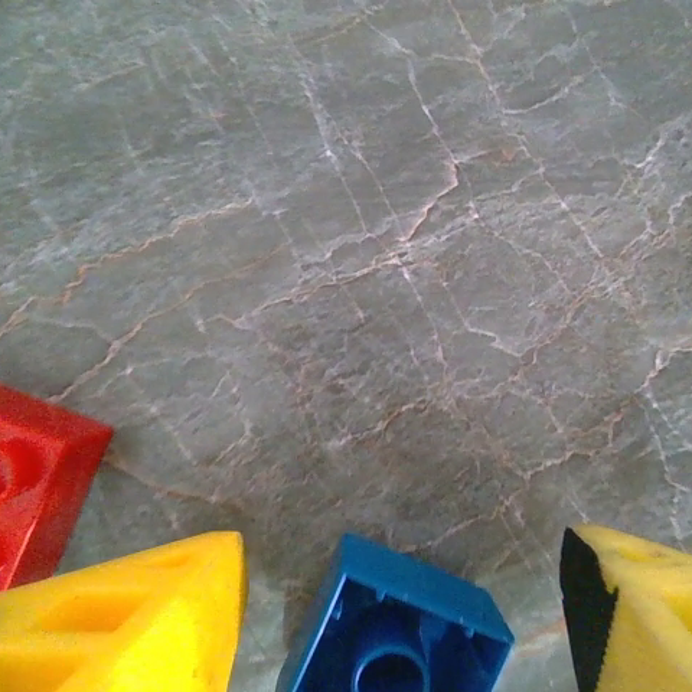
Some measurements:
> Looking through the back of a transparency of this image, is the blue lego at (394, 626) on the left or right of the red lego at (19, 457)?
Left.
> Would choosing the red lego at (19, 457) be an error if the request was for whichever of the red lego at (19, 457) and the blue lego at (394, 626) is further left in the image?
No.
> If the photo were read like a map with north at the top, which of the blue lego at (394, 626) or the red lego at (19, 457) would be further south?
The blue lego.
